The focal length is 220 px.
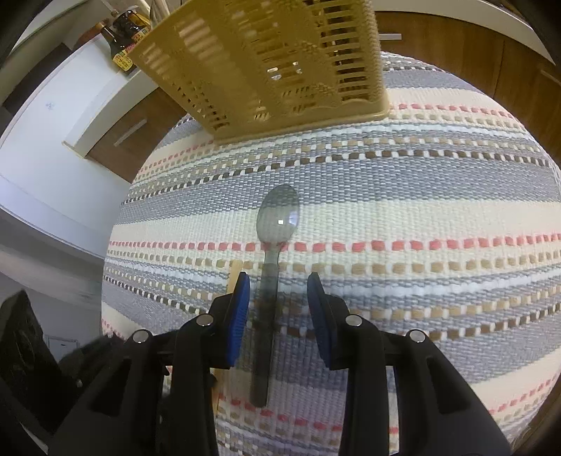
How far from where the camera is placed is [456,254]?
0.334 feet

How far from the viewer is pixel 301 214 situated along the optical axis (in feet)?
0.506

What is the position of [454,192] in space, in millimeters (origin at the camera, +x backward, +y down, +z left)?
(-112, -25, -122)

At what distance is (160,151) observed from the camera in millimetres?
287

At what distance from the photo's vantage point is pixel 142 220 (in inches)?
9.63

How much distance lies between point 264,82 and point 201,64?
5.2cm

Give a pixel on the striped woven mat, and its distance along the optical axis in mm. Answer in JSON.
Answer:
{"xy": [420, 218], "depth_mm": 119}

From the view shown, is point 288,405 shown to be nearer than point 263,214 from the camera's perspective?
Yes

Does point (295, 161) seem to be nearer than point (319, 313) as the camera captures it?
No

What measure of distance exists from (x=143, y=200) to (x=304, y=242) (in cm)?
24.1

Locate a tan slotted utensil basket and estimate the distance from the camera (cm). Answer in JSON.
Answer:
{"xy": [266, 66], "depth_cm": 12.3}

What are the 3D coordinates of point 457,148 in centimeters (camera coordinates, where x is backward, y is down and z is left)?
(-11.7, -6.2, -13.9)

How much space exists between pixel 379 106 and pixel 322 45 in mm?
72

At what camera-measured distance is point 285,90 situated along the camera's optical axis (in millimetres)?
143

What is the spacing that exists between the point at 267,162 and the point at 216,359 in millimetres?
159

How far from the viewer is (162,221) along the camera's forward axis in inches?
8.72

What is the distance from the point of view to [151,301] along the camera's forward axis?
0.190 metres

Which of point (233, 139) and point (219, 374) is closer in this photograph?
point (219, 374)

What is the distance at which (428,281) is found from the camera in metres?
0.105

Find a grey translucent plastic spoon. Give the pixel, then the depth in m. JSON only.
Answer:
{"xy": [271, 245], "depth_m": 0.155}
